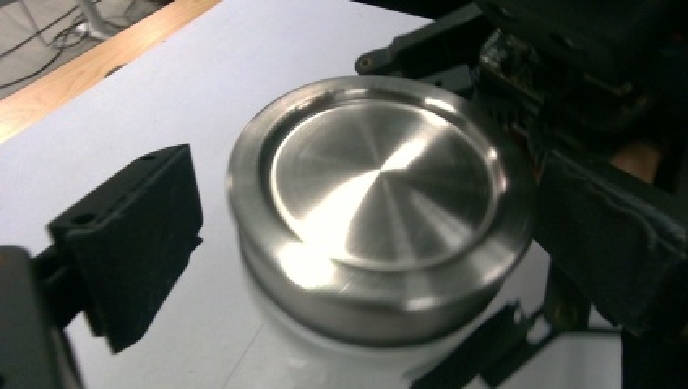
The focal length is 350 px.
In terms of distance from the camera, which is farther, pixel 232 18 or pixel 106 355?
pixel 232 18

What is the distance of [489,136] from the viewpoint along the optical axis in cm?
9.5

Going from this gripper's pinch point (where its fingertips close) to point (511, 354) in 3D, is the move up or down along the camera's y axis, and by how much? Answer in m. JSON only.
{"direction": "down", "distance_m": 0.050}

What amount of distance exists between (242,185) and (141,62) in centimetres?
38.9

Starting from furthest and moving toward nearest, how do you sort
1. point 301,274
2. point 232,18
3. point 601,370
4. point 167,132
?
point 232,18, point 167,132, point 601,370, point 301,274

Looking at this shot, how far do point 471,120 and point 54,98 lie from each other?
452 millimetres

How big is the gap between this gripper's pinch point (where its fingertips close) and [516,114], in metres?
0.05

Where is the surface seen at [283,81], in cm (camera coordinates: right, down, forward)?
(-6.4, -11.9, 36.9)

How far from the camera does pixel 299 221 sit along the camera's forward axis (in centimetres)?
7.8

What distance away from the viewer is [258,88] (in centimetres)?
36.1

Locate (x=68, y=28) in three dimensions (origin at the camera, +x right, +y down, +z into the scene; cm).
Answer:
(-103.9, -62.9, 131.9)

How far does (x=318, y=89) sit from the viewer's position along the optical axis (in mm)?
98

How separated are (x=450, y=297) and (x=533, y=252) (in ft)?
0.70

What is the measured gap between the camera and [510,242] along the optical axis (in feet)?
0.26

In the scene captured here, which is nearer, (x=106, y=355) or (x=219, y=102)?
(x=106, y=355)

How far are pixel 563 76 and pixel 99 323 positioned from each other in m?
0.12

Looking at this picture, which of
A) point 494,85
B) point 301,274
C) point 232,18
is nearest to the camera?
point 301,274

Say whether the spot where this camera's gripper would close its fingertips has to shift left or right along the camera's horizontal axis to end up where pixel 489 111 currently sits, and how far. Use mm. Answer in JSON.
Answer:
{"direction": "right", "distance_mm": 44}

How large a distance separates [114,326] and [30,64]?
1.63 m

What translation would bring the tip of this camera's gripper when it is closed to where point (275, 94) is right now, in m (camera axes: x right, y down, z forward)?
(-0.075, -0.097, 0.248)

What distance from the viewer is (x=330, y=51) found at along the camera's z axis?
1.327 ft

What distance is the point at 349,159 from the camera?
90mm

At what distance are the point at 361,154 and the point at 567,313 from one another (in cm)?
7.5

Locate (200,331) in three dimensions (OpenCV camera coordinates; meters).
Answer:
(-0.089, 0.085, 0.217)

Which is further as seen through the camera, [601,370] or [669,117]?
[601,370]

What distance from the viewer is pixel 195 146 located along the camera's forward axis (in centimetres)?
31.1

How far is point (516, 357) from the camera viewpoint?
100mm
